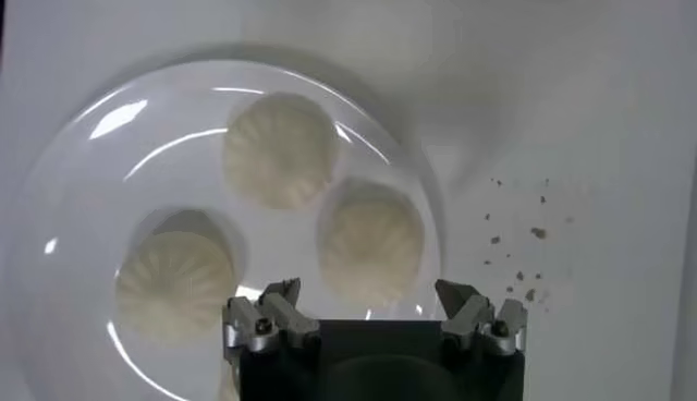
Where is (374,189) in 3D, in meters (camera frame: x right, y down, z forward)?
(0.017, -0.010, 0.283)

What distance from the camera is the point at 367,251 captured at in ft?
0.943

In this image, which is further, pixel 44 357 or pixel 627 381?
pixel 627 381

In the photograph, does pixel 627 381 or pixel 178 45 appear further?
pixel 627 381

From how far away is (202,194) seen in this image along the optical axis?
272mm

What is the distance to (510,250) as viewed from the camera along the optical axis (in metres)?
0.305

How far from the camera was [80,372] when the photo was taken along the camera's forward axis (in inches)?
10.39

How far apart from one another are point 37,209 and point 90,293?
0.070 m

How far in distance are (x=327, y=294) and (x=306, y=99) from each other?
0.500 ft

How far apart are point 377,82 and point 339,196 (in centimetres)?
9.8

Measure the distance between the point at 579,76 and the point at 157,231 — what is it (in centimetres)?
37.3

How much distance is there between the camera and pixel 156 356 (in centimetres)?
27.3

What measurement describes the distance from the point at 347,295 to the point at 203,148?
0.525ft

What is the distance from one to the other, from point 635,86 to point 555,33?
0.088 meters

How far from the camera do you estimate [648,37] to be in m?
0.315

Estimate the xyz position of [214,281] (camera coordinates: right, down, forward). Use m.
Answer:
(-0.107, 0.062, 0.275)

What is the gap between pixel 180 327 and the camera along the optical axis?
0.896ft

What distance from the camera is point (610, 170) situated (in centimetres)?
31.4

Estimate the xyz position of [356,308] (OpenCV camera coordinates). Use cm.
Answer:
(0.3, 8.6, 28.9)

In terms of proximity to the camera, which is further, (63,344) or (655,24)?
(655,24)

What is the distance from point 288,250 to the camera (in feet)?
0.925
